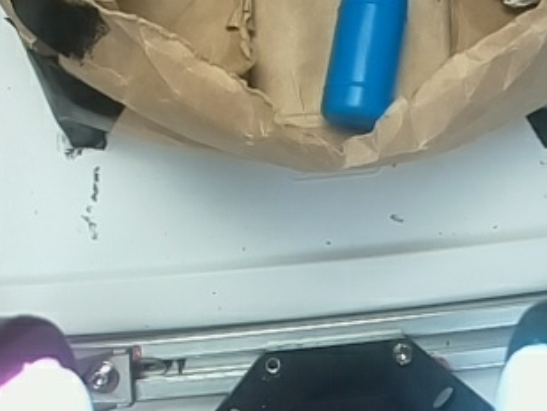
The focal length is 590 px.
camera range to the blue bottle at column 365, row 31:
26.9 cm
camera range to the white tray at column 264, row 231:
29.4 cm
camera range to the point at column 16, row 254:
29.6 cm
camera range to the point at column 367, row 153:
17.0 cm
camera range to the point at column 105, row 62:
17.4 cm
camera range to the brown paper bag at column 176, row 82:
16.8 cm
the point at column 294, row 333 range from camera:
29.4 cm
